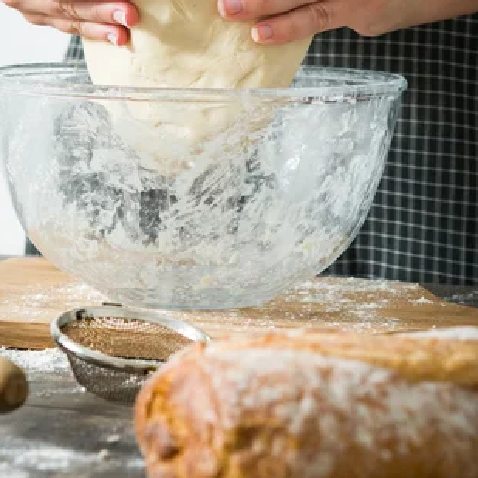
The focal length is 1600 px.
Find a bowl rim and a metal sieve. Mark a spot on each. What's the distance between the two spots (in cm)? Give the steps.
Bowl rim: pixel (90, 90), depth ≈ 89.2 cm
Metal sieve: pixel (119, 347), depth ≈ 86.3 cm
Offset across the image ≈ 14.0 cm
Depth offset = 89.2 − 86.3 = 2.9 cm
Total distance = √(offset across the image² + depth offset²) = √(14.0² + 2.9²) = 14.3 cm
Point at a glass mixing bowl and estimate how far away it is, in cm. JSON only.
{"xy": [192, 178], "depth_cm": 92.0}
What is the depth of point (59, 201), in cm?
94.1
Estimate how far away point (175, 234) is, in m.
0.92
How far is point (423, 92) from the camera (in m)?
1.22
